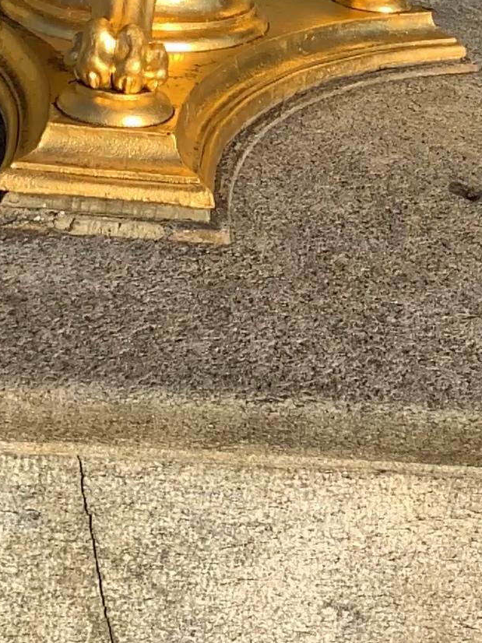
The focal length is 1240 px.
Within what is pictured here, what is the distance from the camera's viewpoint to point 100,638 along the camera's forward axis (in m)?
1.18

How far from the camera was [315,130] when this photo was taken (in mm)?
1385

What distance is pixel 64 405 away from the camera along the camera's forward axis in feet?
2.97

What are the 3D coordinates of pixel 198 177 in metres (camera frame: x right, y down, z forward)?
(-0.04, -0.13, 1.15)

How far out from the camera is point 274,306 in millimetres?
1024

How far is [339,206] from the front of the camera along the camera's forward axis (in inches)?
47.7

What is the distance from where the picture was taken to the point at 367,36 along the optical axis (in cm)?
158

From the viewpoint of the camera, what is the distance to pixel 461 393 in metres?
0.94

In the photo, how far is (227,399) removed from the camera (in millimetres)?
914

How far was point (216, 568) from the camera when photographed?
3.75 feet

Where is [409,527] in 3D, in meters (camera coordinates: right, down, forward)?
(0.15, 0.19, 1.13)
